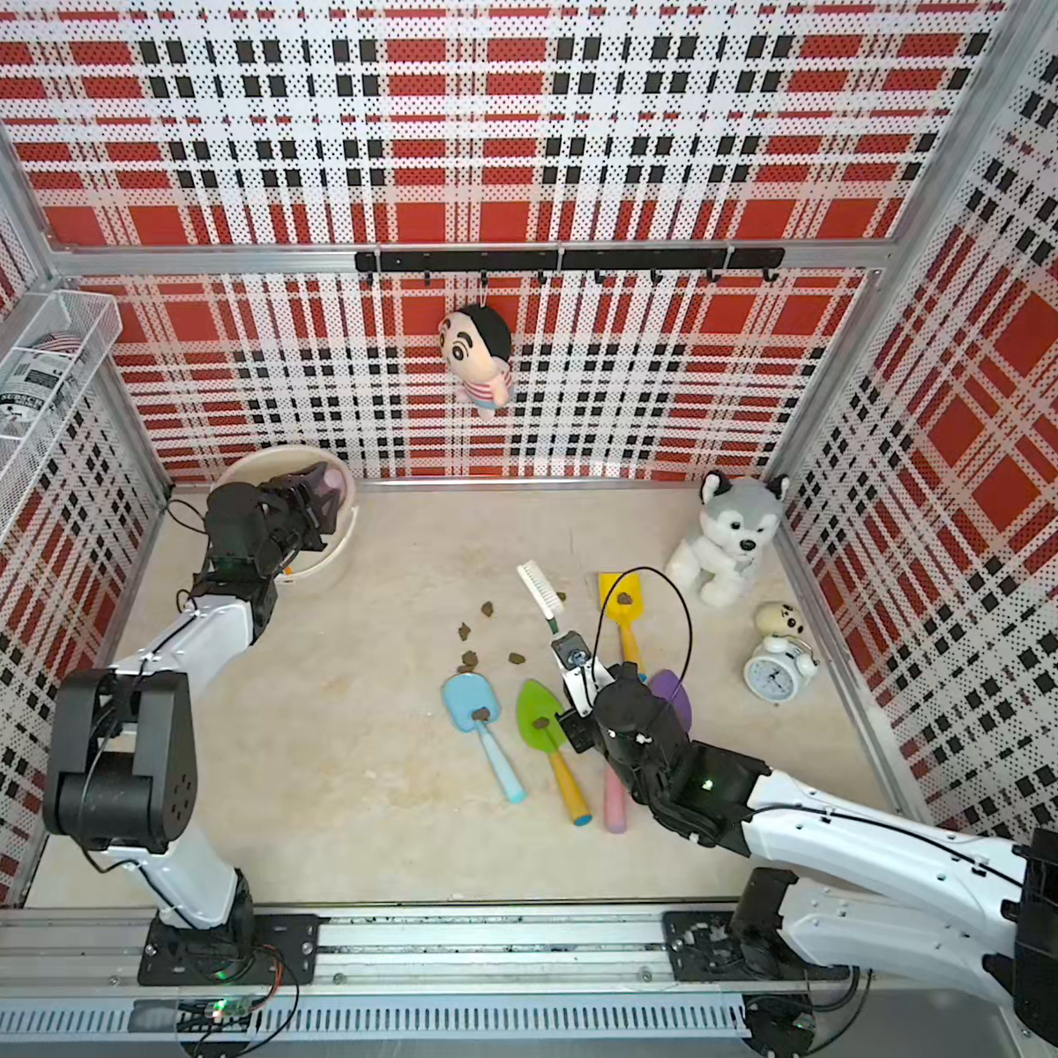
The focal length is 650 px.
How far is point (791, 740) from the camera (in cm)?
90.9
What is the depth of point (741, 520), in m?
0.930
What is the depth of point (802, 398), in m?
1.128
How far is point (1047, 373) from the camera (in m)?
0.713
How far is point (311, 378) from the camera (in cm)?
110.9
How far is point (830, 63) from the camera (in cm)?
75.4
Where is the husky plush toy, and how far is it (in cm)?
(737, 518), 93.1 cm
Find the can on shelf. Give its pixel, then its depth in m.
(40, 376), 0.790 m
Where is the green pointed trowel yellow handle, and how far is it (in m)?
(538, 718), 0.935 m
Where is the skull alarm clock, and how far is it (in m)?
(774, 672), 0.918 m
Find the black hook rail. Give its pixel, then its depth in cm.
(425, 261), 89.9 cm
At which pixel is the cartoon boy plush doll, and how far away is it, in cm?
(475, 344), 92.1 cm
